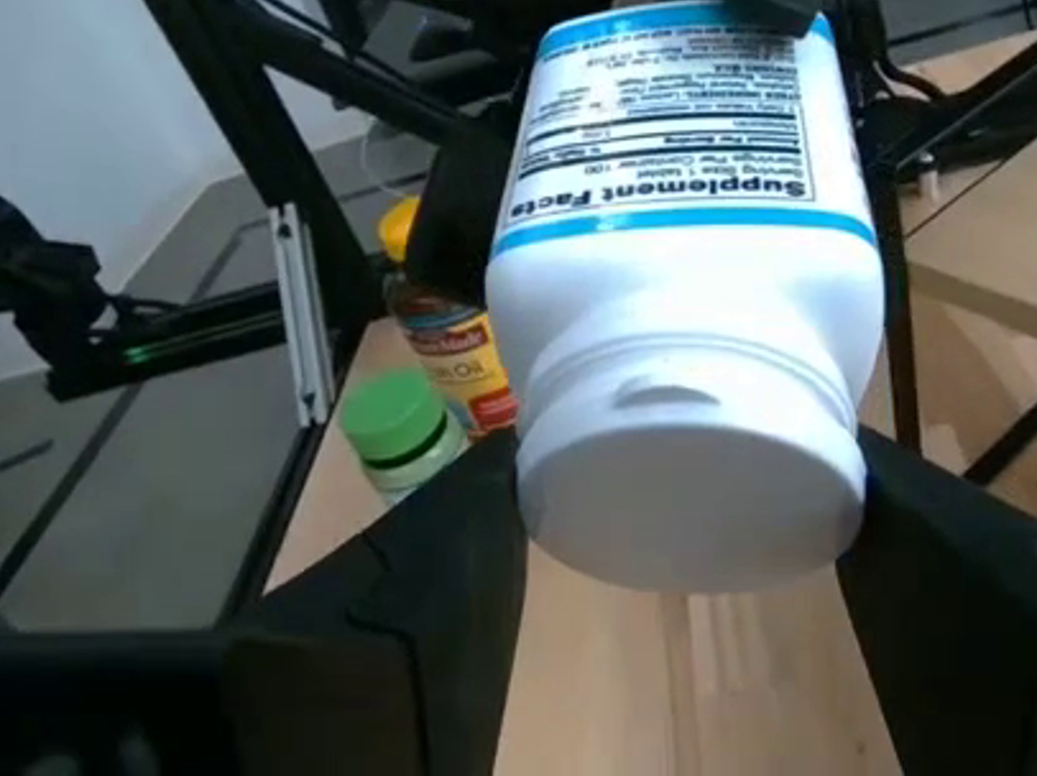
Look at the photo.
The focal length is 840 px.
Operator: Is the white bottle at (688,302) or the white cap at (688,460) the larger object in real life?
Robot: The white bottle
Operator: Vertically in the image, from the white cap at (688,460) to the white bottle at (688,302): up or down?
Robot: Up
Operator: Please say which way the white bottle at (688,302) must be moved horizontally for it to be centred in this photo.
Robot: Left
